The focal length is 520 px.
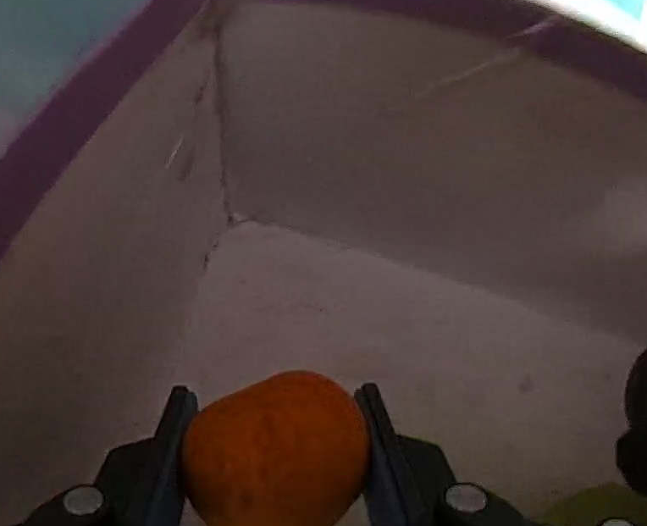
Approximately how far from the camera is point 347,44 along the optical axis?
0.111 meters

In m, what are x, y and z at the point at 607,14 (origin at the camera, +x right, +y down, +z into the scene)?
(0.173, -0.148, 0.255)

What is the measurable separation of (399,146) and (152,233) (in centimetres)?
7.0

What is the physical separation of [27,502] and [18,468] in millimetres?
15

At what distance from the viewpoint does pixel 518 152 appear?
0.434 feet

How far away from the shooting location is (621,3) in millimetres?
252

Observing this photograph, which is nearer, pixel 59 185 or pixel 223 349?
pixel 59 185

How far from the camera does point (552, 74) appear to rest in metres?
0.108

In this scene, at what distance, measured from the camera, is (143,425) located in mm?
156

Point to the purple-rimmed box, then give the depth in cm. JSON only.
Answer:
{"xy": [77, 191], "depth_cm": 8.6}

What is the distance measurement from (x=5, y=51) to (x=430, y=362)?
0.515ft

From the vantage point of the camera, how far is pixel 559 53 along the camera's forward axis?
0.103m

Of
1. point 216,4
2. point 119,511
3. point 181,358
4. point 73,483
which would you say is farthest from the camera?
point 181,358

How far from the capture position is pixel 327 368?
172 mm

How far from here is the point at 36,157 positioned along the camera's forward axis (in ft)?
0.241

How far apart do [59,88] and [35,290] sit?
37 mm

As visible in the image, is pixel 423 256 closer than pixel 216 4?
No

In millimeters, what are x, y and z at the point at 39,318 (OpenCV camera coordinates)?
(-54, 10, 88)
